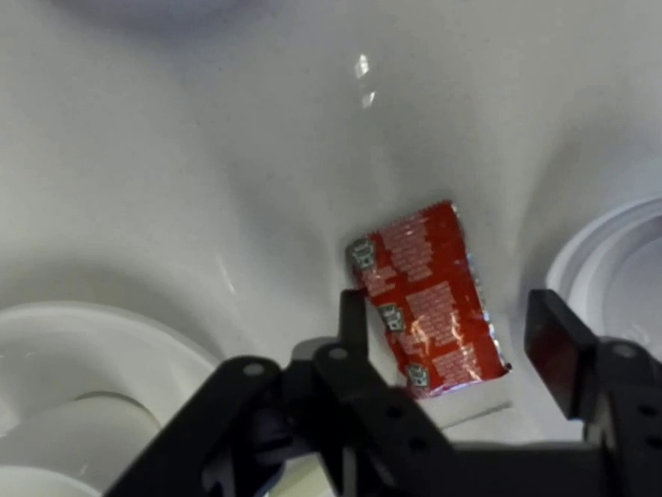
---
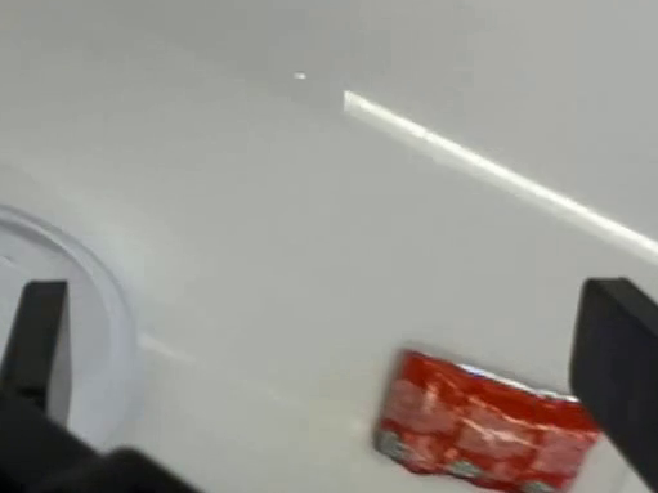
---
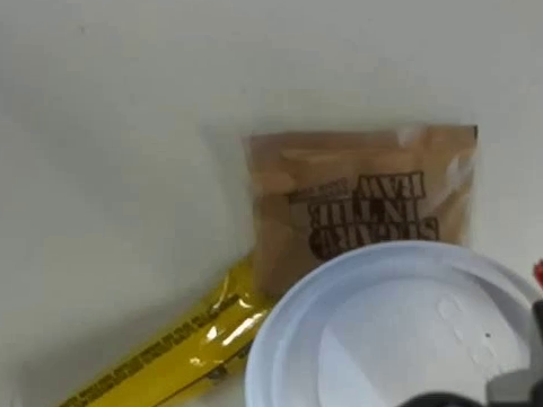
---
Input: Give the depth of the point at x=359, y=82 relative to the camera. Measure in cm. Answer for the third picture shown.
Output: 22.8
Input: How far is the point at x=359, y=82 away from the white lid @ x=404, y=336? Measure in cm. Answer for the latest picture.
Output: 7.2
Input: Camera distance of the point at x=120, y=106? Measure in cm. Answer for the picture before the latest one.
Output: 24.2
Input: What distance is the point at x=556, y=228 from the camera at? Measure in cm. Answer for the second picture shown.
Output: 28.0
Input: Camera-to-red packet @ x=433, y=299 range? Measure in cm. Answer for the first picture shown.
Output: 16.6
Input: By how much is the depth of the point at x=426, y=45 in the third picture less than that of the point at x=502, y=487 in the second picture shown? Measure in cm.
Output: 7.6
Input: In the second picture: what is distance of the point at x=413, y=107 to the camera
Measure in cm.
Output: 25.8
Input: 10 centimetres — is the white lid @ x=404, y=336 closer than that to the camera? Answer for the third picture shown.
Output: No.
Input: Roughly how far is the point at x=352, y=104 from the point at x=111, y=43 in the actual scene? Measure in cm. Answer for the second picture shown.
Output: 6.6
